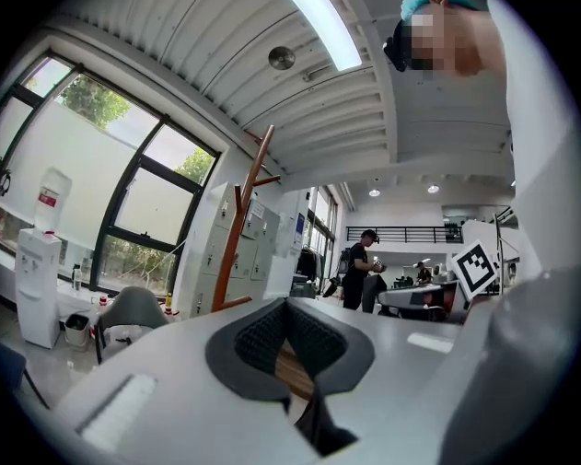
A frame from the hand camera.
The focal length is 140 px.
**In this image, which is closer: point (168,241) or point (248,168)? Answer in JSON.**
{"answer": "point (168,241)"}

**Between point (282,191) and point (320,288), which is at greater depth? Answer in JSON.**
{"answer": "point (320,288)"}

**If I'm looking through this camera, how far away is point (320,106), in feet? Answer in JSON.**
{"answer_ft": 4.2}

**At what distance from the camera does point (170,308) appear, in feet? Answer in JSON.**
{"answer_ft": 3.4}

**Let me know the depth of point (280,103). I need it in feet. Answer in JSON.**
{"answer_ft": 4.3}

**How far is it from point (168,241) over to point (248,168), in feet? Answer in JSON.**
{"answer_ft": 5.1}

